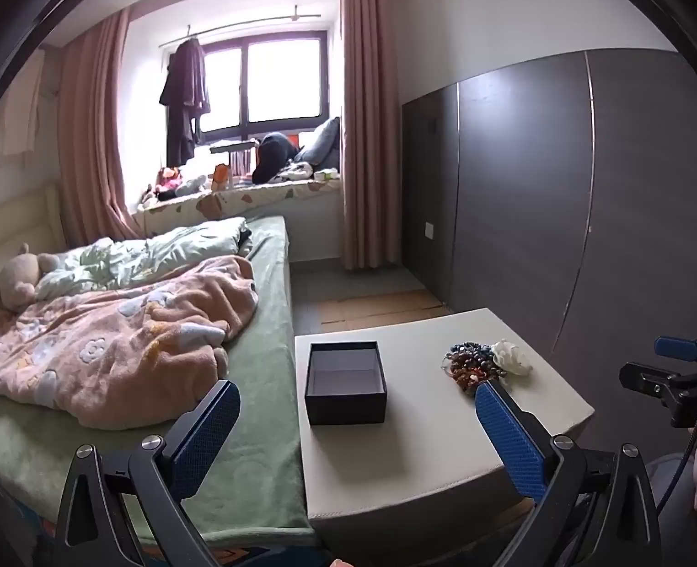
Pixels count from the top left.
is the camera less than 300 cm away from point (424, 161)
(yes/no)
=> Yes.
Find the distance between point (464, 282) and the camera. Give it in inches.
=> It's roughly 50.4 in from the lens.
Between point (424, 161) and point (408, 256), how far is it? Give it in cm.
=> roughly 69.6 cm
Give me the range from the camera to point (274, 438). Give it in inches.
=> Point (274, 438) sits about 12.8 in away.
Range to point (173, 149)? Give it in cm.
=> Close to 173.1 cm.
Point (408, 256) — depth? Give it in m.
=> Maybe 1.958 m.
